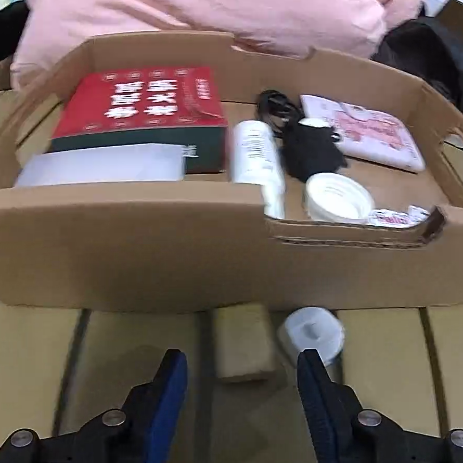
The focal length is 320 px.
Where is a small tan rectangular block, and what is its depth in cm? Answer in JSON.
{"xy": [243, 343], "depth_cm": 12.7}
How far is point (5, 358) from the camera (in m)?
0.11
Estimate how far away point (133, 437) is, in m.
0.07
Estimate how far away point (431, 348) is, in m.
0.15
